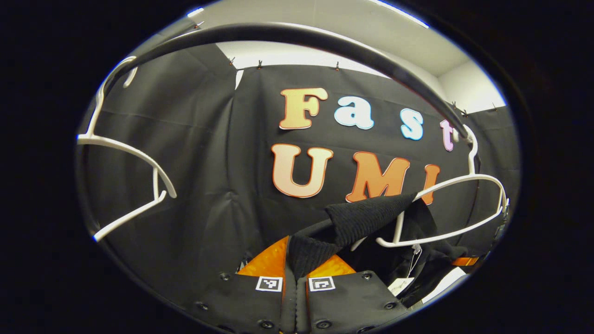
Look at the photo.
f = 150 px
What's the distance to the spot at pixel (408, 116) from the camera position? ~27.8 in
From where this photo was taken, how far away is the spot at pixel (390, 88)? ~28.5 in
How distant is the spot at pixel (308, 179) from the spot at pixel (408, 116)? ~32.1 in
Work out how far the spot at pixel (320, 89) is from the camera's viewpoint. ~31.6 in
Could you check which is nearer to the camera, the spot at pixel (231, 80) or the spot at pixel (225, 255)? the spot at pixel (225, 255)
